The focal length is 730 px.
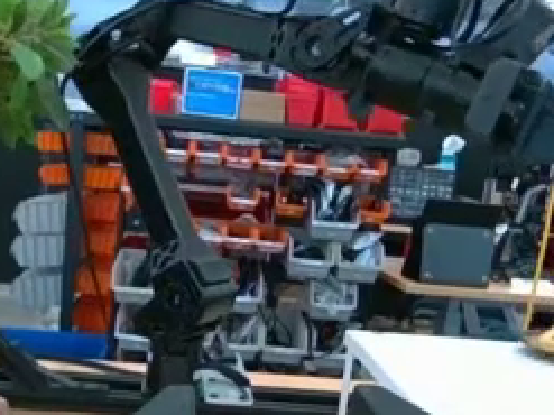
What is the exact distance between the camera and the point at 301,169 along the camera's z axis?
2.414m

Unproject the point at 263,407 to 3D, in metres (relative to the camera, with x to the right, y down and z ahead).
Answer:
(-0.015, 0.204, 0.730)

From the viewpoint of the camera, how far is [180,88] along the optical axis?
95.68 inches

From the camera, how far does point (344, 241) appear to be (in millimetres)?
2392

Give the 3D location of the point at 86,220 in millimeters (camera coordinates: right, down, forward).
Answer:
(-733, 52, 2739)

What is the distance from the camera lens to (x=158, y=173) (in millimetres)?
731

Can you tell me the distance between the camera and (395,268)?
252.1 centimetres

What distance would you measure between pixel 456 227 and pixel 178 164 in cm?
91.8

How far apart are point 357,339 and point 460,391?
124 mm

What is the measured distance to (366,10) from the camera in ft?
2.023

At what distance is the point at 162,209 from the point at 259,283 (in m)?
1.714

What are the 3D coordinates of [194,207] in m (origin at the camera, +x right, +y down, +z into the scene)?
(-0.287, 0.004, 2.466)

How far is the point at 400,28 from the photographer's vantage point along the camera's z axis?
2.020 feet

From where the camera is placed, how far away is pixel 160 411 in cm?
9.1

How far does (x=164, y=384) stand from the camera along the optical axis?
2.358 feet
